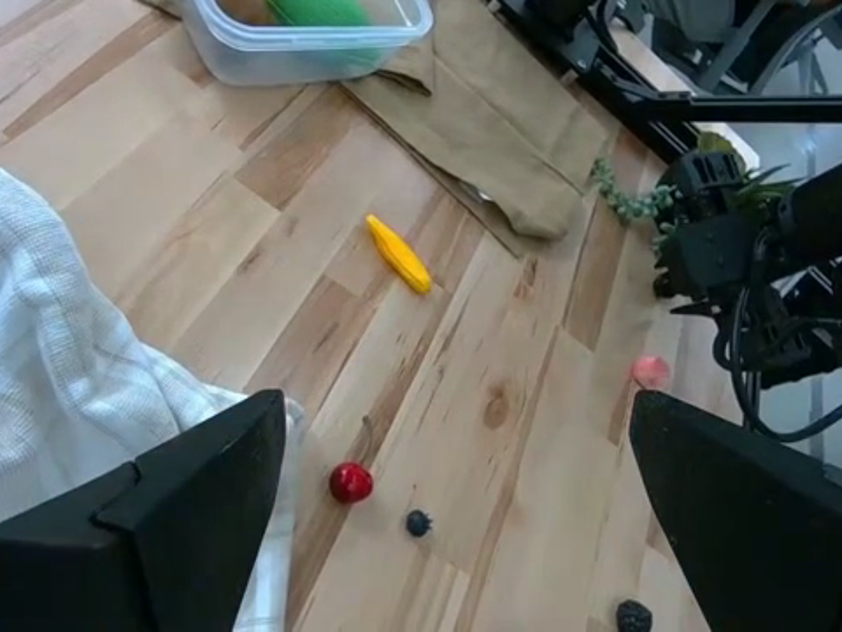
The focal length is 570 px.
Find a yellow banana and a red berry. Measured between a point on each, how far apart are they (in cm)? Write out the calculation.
Yellow banana: at (393, 248), depth: about 39.4 cm
Red berry: at (351, 480), depth: about 31.2 cm
Offset in the image plane: about 13.9 cm
Depth offset = 39.4 - 31.2 = 8.2 cm
Straight-line distance = sqrt(offset in the image plane^2 + depth offset^2) = sqrt(13.9^2 + 8.2^2) = 16.1 cm
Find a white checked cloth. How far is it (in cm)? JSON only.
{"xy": [16, 394], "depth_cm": 23.0}
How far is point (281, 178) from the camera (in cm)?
38.5
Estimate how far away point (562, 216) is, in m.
0.498
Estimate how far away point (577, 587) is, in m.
0.382
